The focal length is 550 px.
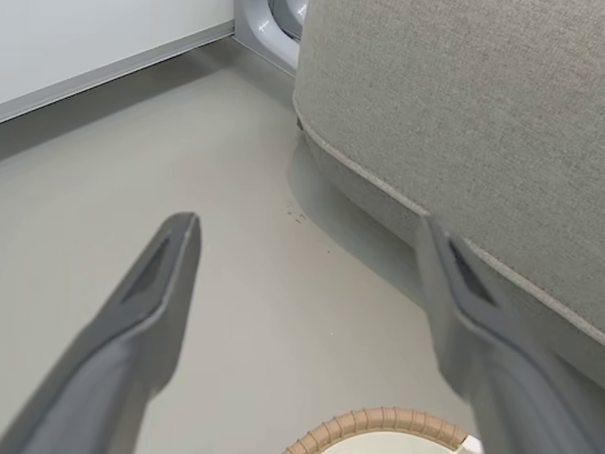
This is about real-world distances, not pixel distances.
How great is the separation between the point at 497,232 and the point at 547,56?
117 millimetres

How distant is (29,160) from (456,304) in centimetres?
50.0

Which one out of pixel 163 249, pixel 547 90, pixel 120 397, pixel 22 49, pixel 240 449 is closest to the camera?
pixel 120 397

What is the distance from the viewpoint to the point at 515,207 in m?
0.344

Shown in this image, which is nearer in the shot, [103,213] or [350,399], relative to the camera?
[350,399]

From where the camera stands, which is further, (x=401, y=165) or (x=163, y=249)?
(x=401, y=165)

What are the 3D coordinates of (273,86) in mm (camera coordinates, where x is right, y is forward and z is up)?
(-35, 670, 174)

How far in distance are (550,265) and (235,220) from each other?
266 millimetres

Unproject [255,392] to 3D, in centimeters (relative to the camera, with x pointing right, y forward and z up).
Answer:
(-3.2, 38.8, -11.6)

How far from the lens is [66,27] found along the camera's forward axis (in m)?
0.516

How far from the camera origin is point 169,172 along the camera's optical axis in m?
0.523

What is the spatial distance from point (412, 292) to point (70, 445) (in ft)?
1.393

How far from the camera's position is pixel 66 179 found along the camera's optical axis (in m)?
0.492

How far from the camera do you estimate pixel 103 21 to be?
0.541m

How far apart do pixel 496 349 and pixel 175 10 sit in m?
0.600

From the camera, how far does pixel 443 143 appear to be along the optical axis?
0.360 metres

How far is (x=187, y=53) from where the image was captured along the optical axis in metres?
0.685

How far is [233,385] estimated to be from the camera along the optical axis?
0.388 meters

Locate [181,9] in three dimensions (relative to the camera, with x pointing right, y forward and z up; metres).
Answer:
(-0.135, 0.599, 0.244)

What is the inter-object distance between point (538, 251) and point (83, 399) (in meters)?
0.326

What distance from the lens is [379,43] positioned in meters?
0.365

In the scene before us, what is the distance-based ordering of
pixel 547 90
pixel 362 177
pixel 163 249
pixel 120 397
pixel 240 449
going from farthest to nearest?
1. pixel 362 177
2. pixel 240 449
3. pixel 547 90
4. pixel 163 249
5. pixel 120 397

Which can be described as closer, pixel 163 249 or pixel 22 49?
pixel 163 249
